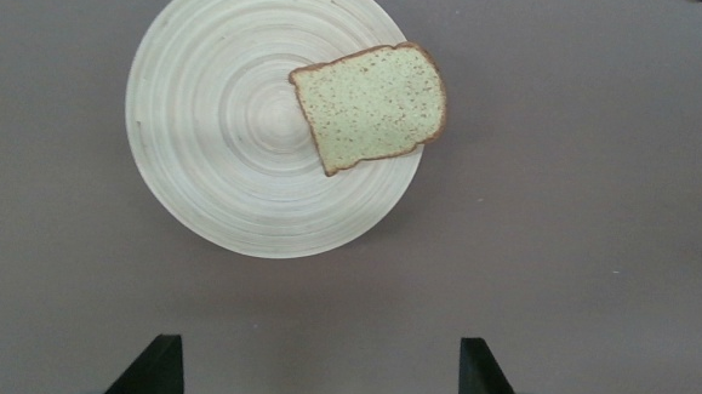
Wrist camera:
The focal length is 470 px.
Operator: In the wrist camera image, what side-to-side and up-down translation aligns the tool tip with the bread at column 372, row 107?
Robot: Right: 2.9 cm / up: 9.6 cm.
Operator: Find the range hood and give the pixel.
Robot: Not in frame.
